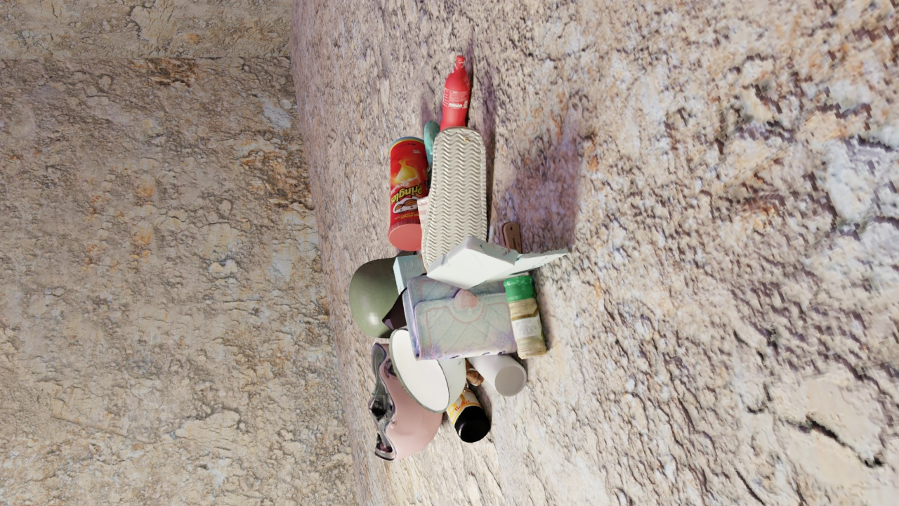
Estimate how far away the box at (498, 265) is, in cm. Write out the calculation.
Opposite edges: (439, 281), (564, 248)
Real size parallel to the image plane ≈ 16.9 cm
Size in pixels = √((564 − 439)² + (281 − 248)²) = 129 px
Focal length ≈ 640 px
Depth = focal length × real size ÷ size in pixels = 640 × 16.9 ÷ 129 = 83.8 cm
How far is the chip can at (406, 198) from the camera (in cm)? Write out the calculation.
Opposite edges: (410, 136), (407, 251)
Real size parallel to the image plane ≈ 21.6 cm
Size in pixels = √((410 − 407)² + (251 − 136)²) = 115 px
Depth = focal length × real size ÷ size in pixels = 640 × 21.6 ÷ 115 = 120.2 cm
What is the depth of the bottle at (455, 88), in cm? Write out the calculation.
Opposite edges: (461, 55), (452, 127)
Real size parallel to the image plane ≈ 11.8 cm
Size in pixels = √((461 − 452)² + (127 − 55)²) = 73 px
Depth = focal length × real size ÷ size in pixels = 640 × 11.8 ÷ 73 = 103.5 cm
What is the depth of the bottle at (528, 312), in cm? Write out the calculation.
Opposite edges: (516, 275), (533, 357)
Real size parallel to the image plane ≈ 11.3 cm
Size in pixels = √((533 − 516)² + (357 − 275)²) = 84 px
Depth = focal length × real size ÷ size in pixels = 640 × 11.3 ÷ 84 = 86.1 cm
